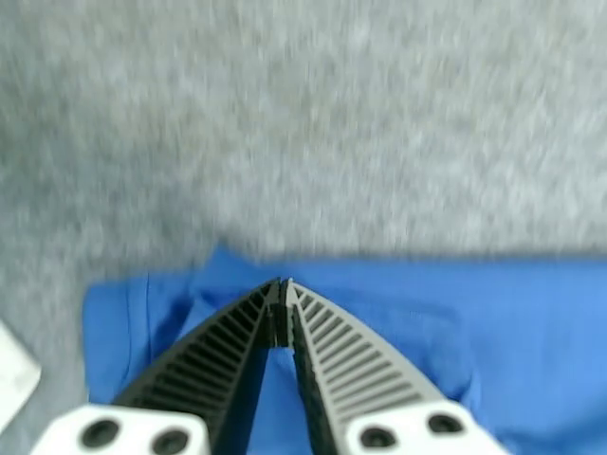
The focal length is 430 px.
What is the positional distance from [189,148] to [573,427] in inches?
7.69

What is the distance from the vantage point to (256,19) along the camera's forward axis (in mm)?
157

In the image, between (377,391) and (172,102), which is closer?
(377,391)

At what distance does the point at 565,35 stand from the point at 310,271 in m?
0.131

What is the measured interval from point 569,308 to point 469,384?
5.1 cm

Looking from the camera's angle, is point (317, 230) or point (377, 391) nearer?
point (377, 391)

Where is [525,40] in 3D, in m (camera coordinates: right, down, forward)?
(0.085, -0.068, 0.161)

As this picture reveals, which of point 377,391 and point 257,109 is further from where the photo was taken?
point 257,109

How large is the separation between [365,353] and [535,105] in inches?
4.90

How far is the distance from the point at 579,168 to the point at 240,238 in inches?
5.28

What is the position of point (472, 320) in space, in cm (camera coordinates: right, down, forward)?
(7.1, 3.9, 17.4)

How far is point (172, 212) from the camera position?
171mm

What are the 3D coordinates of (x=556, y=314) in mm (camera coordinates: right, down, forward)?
(105, 37, 176)

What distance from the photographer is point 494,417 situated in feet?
0.591

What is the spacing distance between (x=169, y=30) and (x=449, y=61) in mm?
103

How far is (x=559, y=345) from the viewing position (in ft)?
0.583

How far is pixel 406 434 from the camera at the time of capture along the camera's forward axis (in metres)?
0.071

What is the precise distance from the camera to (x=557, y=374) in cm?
18.0

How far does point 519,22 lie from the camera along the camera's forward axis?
6.34 inches

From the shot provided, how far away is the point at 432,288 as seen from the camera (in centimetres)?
17.1

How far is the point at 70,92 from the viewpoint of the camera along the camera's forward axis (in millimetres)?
162
